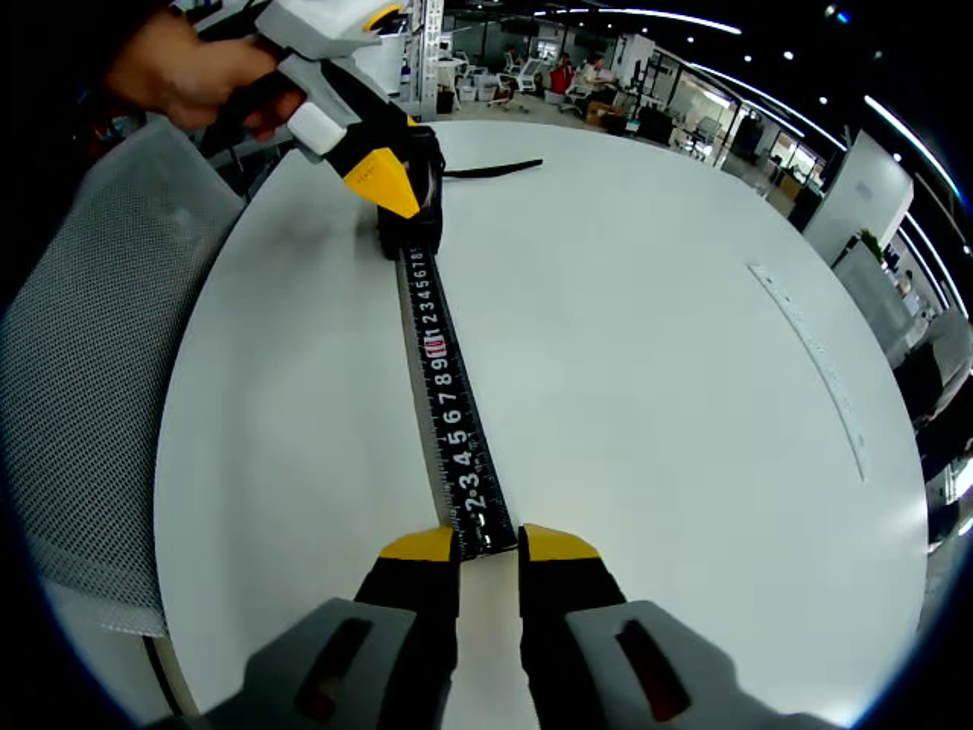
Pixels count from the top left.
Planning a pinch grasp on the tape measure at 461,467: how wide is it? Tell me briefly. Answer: Around 2.8 centimetres, I'd say.
